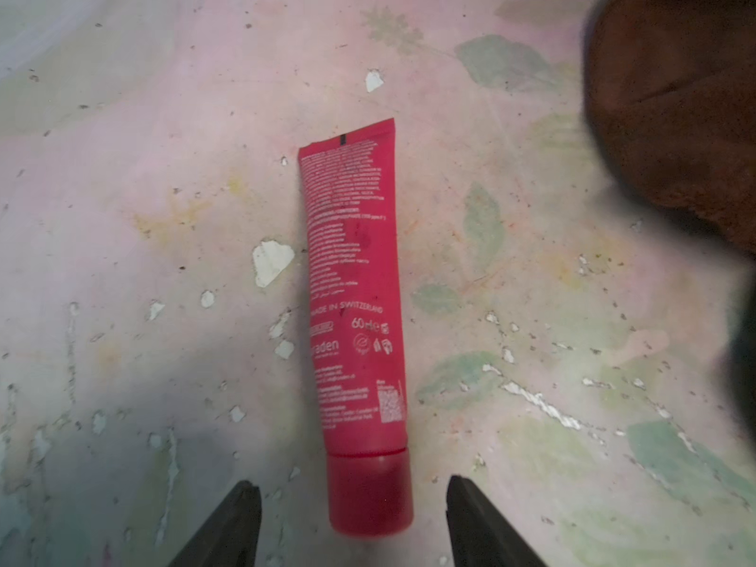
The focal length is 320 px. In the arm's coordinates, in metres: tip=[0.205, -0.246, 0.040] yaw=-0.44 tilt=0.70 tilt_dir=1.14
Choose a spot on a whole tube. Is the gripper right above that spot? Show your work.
Whole tube: at (357, 303)
Going straight down, the gripper lands at: (355, 472)
Gap right in the picture ≈ 0.001 m
Gap up in the picture ≈ 0.050 m
Picture right, in the arm's axes = (cos(yaw), sin(yaw)) = (cos(-0.44), sin(-0.44)) = (0.905, -0.426)
Picture up, in the arm's axes = (-sin(yaw), cos(yaw)) = (0.426, 0.905)
Move = gap right × picture right + gap up × picture up = 0.001 × (0.905, -0.426) + 0.050 × (0.426, 0.905) = (0.022, 0.045) m
New position = tip + move = (0.205, -0.246) + (0.022, 0.045) = (0.227, -0.201) m
Distance to move = √(0.022² + 0.045²) = 0.050 m
Lined up (within 0.02 m)? 0.050 ≥ 0.02, so no
